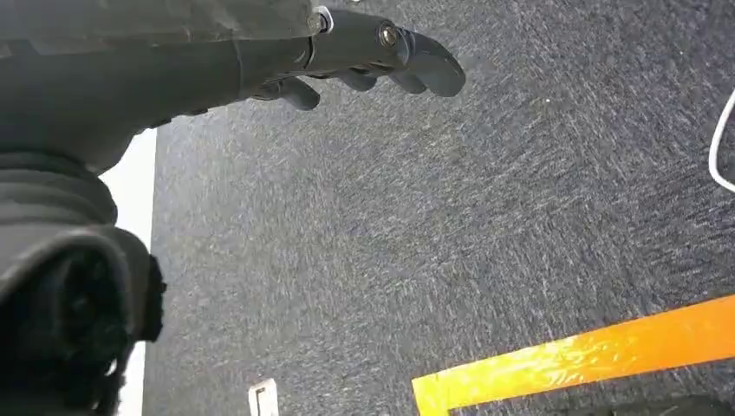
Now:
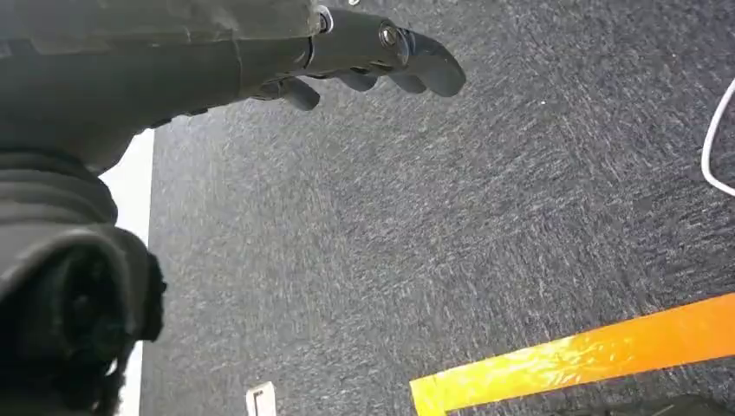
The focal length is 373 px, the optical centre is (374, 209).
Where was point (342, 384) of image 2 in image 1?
[344, 381]
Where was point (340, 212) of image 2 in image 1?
[342, 210]
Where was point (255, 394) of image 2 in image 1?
[257, 391]
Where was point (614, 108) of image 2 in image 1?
[620, 106]
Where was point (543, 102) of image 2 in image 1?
[547, 100]
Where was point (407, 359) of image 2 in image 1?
[409, 357]
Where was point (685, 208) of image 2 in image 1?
[691, 207]
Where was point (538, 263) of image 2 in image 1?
[542, 262]
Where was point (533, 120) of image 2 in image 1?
[538, 118]
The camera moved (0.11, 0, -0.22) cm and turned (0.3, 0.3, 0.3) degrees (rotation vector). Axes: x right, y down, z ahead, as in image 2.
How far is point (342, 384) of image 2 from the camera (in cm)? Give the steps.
In image 1: (344, 381)
Lens distortion: small
Without the rotation = (344, 381) rotated by (-0.3, -0.3, -0.3) degrees = (343, 384)
Parallax in x = 343 − 342 = 1 px, too small to triangulate
Depth ≈ 77.6 cm
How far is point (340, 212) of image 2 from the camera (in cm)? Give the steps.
In image 1: (342, 210)
Lens distortion: small
Without the rotation = (342, 210) rotated by (-0.3, -0.3, -0.3) degrees = (340, 212)
Parallax in x = 340 − 340 = 0 px, too small to triangulate
Depth ≈ 87.4 cm
